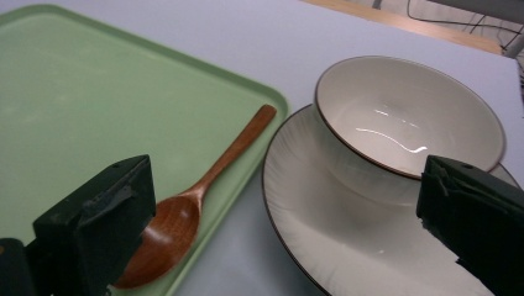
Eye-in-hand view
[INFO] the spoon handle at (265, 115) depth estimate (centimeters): 25.0
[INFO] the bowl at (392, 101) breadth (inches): 4.4
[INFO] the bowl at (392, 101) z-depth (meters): 0.215
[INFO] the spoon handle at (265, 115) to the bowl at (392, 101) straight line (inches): 4.2
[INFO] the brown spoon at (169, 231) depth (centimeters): 17.0
